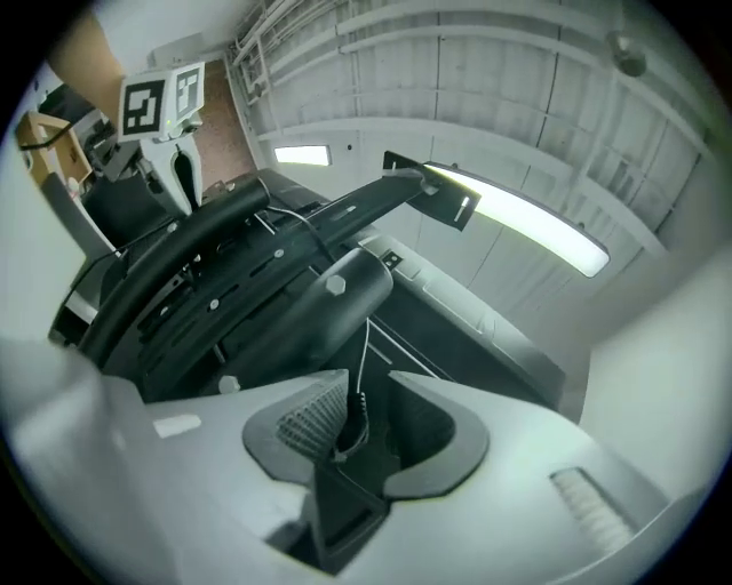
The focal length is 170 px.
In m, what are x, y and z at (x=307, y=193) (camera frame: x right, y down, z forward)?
(-0.177, -0.269, 0.437)

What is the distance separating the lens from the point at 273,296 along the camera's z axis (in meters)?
0.162

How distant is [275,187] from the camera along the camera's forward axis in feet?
1.409

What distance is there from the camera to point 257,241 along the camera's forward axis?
0.195 m

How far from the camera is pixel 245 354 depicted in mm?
102

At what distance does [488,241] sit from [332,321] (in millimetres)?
1582

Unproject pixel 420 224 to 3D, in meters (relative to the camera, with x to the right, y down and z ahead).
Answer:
(0.497, -0.627, 1.598)

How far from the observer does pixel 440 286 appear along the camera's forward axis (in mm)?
310

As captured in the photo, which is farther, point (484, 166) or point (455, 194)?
point (484, 166)

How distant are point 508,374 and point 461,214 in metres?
0.331

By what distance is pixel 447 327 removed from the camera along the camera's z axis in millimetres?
250

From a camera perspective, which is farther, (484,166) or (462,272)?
(462,272)

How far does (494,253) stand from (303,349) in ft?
5.413

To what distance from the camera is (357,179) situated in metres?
1.758

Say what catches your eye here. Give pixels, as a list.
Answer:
- thin black cable (352, 415)

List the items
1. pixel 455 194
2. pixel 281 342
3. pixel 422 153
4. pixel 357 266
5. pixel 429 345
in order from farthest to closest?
pixel 422 153 > pixel 455 194 > pixel 429 345 > pixel 357 266 > pixel 281 342

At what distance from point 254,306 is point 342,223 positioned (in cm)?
14.1

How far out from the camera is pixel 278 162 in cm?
236.9
